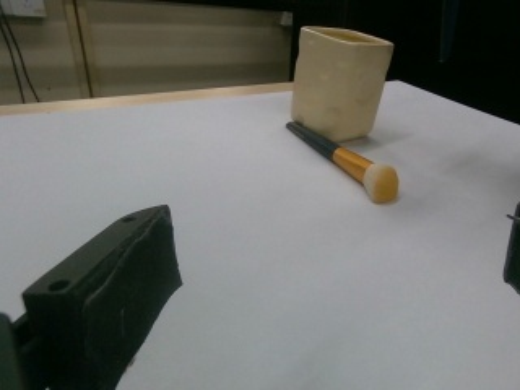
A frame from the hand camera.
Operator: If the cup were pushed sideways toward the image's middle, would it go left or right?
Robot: Left.
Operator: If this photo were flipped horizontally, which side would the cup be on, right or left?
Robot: Left.
